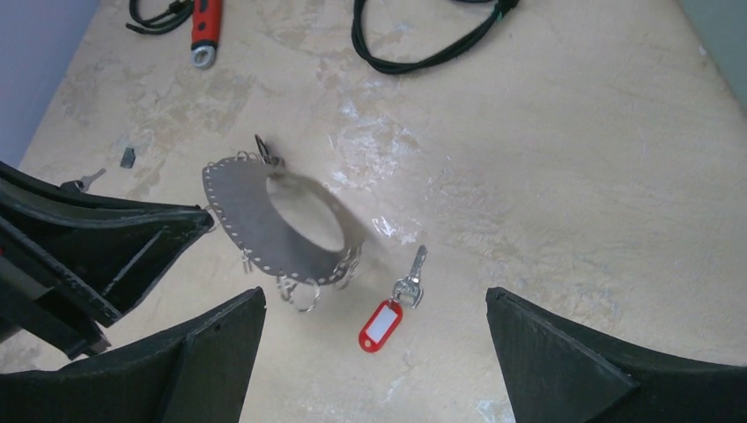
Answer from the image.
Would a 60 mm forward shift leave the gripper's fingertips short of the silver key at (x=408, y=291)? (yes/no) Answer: yes
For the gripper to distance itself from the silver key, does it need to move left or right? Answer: left
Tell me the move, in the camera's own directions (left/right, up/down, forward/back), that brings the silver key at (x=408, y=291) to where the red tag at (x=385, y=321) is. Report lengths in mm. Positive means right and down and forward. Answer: (-19, 25, 0)
